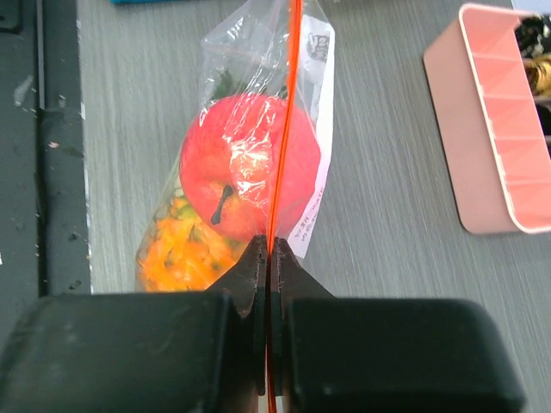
Input: Length of the straight line joining the spot at pixel (498, 268) and the spot at pixel (454, 82)?
Options: 10.4 inches | 15.1 inches
Output: 10.4 inches
Input: Determine whether the spot at pixel (108, 105) or the spot at pixel (454, 82) is closer to the camera.
Options: the spot at pixel (454, 82) | the spot at pixel (108, 105)
Output: the spot at pixel (108, 105)
Input: Give me the depth of the spot at pixel (498, 268).
Options: 18.4 inches | 26.4 inches
Output: 18.4 inches
Input: How far is the spot at pixel (108, 105) away from the spot at pixel (274, 283)?
Options: 13.6 inches | 28.8 inches | 3.0 inches | 6.4 inches
Output: 13.6 inches
Input: Estimate, in the real 3D scene, the distance from the spot at pixel (328, 256) to the spot at pixel (115, 166).
Options: 5.4 inches | 2.9 inches | 1.5 inches | 10.0 inches
Output: 10.0 inches
Input: Which one is closer to the lens, the spot at pixel (274, 283) or the spot at pixel (328, 256), in this image?
Options: the spot at pixel (328, 256) | the spot at pixel (274, 283)
Output: the spot at pixel (274, 283)
